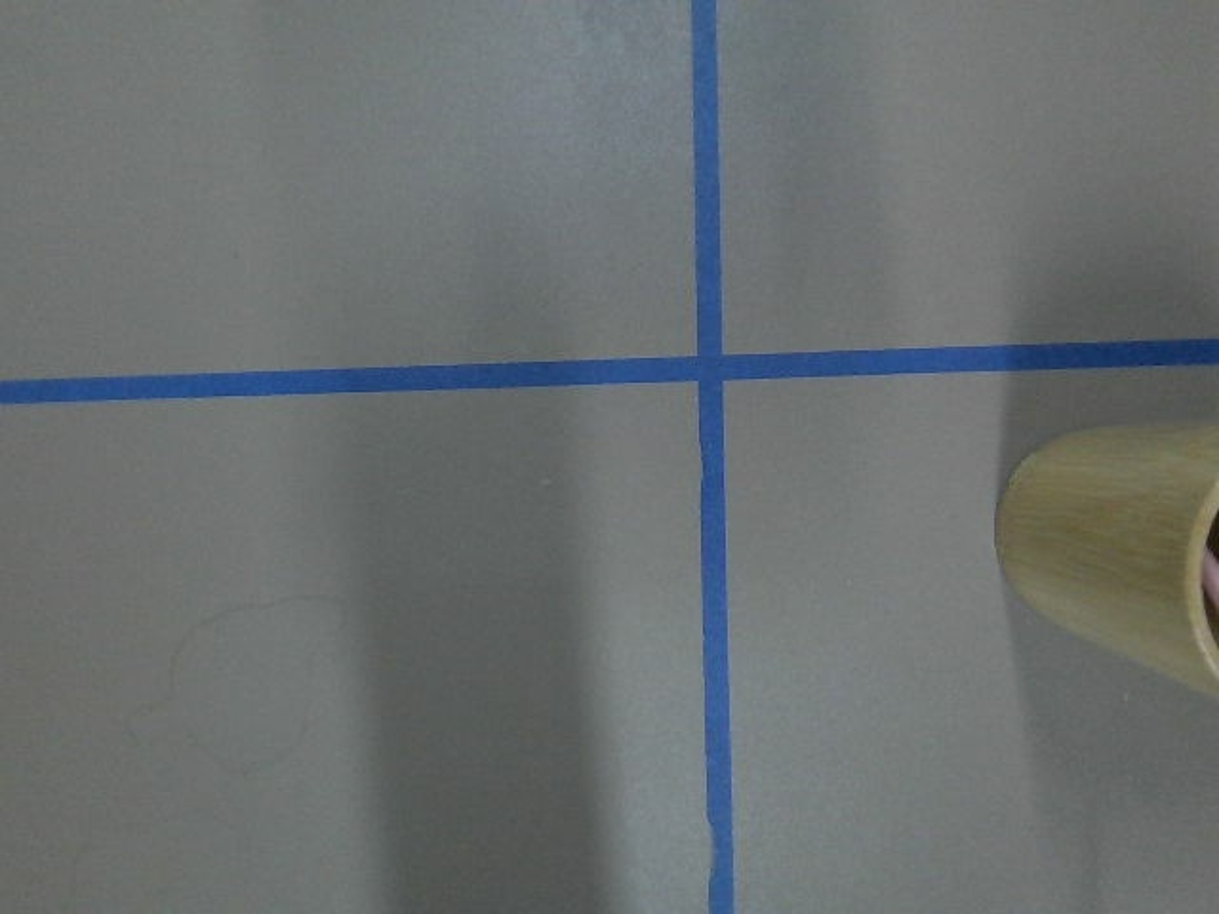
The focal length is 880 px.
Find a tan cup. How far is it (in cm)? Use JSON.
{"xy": [1107, 513], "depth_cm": 26.2}
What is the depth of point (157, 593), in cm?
37.0
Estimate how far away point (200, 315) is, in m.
0.37
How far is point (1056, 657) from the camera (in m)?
0.34
